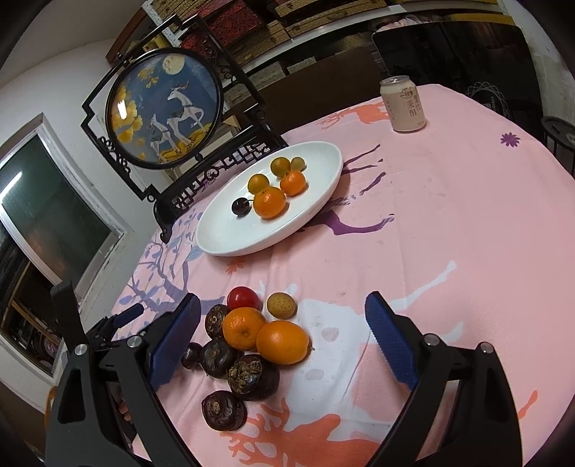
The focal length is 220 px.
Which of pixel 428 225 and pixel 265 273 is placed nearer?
pixel 428 225

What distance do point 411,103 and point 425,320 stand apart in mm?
309

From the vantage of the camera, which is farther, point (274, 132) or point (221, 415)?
point (274, 132)

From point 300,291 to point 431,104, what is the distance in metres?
0.434

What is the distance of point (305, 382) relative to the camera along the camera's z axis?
14.0cm

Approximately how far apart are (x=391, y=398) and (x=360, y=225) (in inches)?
6.59

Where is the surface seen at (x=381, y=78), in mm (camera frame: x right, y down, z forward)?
(461, -744, 783)

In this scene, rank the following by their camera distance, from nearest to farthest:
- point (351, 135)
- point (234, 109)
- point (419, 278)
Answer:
point (419, 278)
point (351, 135)
point (234, 109)

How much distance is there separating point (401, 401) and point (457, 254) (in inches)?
4.69

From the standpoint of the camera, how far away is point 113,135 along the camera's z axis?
0.381m

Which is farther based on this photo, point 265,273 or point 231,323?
point 265,273

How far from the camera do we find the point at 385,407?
3.84 inches

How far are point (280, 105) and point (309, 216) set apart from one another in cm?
102.7

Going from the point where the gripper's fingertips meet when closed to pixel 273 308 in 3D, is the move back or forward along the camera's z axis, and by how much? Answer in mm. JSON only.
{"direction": "forward", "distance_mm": 56}

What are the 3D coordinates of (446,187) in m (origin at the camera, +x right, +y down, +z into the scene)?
(0.171, -0.050, 0.183)

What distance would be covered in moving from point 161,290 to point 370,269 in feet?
1.153

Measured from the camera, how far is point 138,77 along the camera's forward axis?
0.329 meters

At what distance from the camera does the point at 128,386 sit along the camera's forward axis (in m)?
0.044

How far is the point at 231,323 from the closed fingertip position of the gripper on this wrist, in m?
0.074

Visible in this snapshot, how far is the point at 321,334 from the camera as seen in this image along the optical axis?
0.536 ft

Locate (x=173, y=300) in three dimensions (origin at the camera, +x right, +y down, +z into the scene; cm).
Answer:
(-16.9, 10.0, 29.5)

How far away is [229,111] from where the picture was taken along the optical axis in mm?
1103

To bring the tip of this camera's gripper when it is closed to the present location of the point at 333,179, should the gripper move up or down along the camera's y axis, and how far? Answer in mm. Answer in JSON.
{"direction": "up", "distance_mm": 99}

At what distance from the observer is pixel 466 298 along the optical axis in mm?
112

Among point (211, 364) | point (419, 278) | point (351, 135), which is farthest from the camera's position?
point (351, 135)

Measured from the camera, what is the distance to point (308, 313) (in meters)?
0.184

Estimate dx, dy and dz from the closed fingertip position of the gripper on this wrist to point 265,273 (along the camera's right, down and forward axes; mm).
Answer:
(-23, 8, 117)
